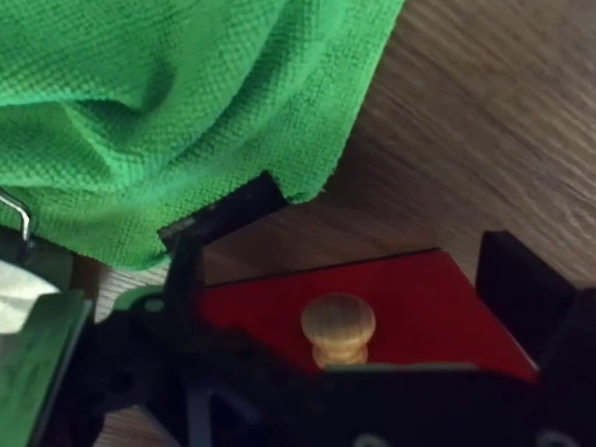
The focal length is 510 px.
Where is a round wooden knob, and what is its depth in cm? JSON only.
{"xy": [338, 315], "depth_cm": 16.7}
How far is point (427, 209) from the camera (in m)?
0.208
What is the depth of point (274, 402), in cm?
7.9
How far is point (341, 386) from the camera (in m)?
0.084
